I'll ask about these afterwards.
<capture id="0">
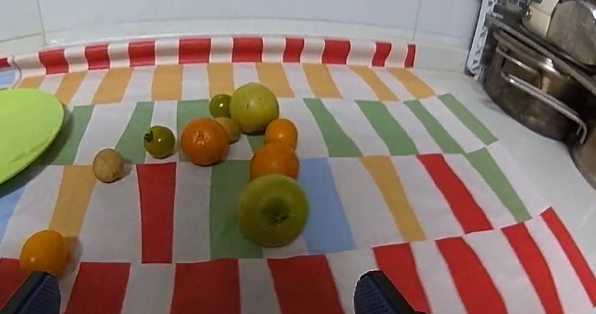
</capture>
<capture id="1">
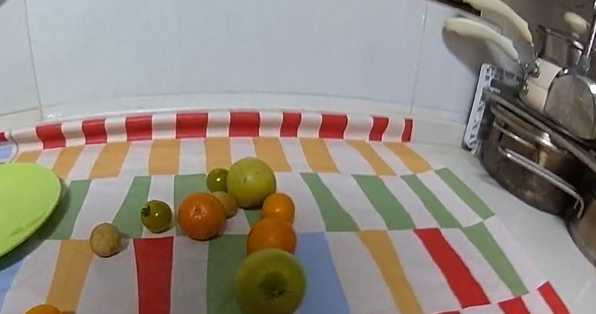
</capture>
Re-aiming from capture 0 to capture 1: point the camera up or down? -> Up
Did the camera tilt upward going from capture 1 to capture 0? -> No
